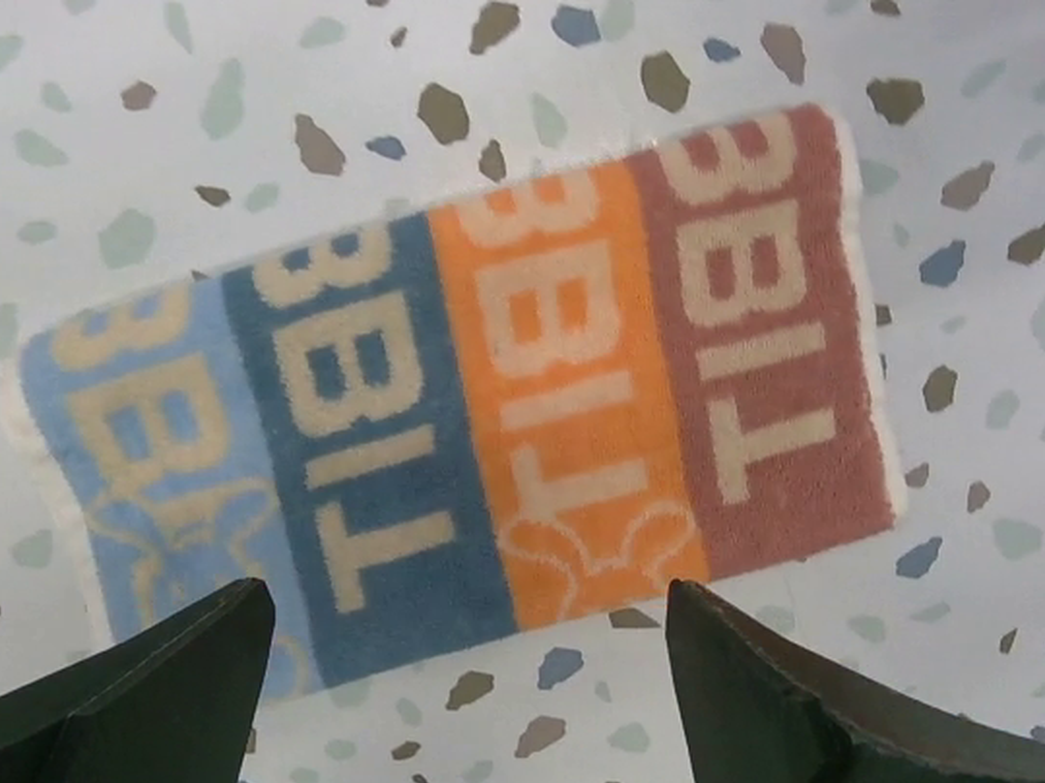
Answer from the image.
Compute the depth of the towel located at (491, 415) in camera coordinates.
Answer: 23.0cm.
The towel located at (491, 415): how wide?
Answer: 13.0cm.
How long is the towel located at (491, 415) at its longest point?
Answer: 26.9cm.
